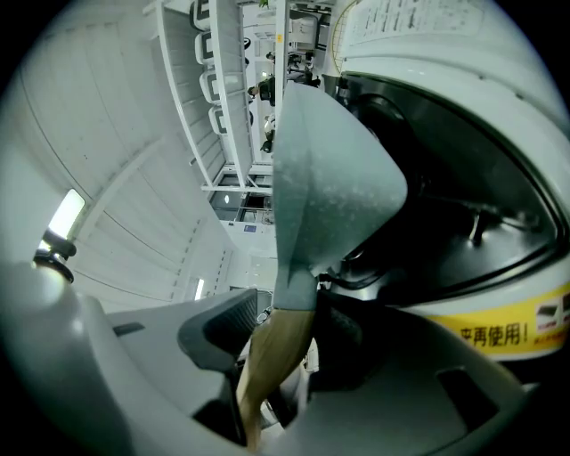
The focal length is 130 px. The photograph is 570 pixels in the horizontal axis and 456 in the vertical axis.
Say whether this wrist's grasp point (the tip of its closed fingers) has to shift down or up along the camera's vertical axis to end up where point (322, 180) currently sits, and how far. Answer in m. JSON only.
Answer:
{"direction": "up", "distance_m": 0.072}

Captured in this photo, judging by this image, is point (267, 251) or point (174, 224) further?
point (267, 251)

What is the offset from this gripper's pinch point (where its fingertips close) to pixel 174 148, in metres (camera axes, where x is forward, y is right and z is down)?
(1.530, -1.779, -1.332)

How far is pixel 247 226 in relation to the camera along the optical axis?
16.287 ft

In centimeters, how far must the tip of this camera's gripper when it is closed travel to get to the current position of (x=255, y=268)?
440.5

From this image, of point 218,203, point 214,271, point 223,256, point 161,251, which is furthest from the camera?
point 218,203

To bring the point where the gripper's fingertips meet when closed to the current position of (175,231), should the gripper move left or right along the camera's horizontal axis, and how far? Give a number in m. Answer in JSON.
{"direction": "left", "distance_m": 2.012}

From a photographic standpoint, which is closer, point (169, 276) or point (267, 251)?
point (169, 276)

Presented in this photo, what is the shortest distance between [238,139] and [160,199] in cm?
166.4

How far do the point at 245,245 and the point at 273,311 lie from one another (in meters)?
4.768

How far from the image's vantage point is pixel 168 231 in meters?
1.938

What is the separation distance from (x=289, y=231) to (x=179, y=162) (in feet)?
9.180

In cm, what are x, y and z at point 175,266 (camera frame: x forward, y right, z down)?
(213.0, -208.4, 75.7)

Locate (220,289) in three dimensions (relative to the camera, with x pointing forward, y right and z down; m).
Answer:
(3.829, -2.033, 1.984)

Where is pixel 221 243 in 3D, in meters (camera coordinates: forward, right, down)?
(4.009, -1.991, 0.512)

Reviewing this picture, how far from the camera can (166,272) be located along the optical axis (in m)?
1.868

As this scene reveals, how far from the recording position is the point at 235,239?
470.2cm

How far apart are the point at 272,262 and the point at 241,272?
3.458 ft

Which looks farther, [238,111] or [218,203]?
[218,203]

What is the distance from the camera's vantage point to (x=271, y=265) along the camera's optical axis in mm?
4233

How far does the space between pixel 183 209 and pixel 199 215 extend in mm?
543

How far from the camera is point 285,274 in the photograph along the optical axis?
0.077 m

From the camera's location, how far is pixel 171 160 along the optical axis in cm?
169.3

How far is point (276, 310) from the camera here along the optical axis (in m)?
0.068

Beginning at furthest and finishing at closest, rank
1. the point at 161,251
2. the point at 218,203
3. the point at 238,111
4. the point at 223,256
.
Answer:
1. the point at 218,203
2. the point at 223,256
3. the point at 161,251
4. the point at 238,111

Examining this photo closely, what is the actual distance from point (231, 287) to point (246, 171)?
389.8 centimetres

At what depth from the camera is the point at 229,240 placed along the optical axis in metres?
4.234
